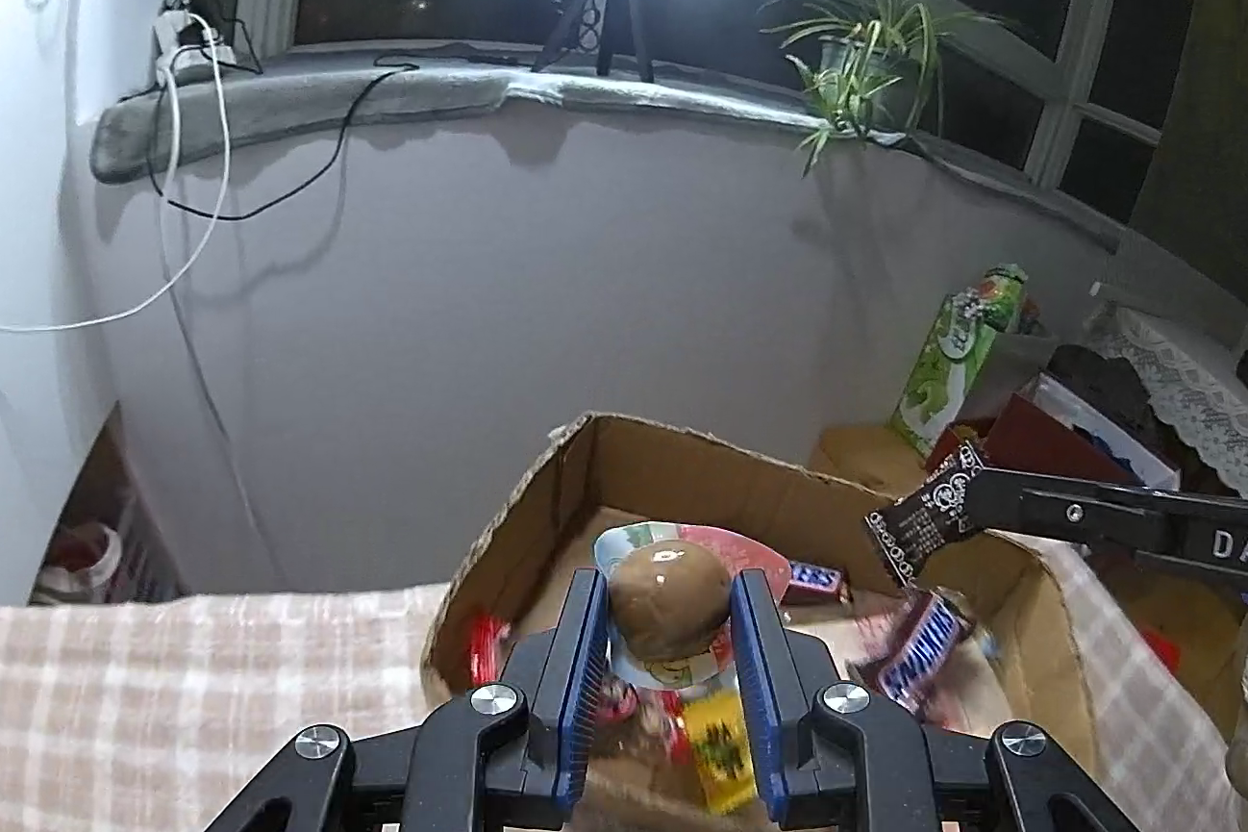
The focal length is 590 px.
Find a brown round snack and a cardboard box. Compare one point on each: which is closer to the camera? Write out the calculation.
Brown round snack: pixel (667, 587), depth ≈ 11.5 cm
Cardboard box: pixel (609, 469), depth ≈ 30.3 cm
Comparison: 11.5 < 30.3
Closer to the camera: brown round snack
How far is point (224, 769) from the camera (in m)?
0.16
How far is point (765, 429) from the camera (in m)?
0.84
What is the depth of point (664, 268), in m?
0.63
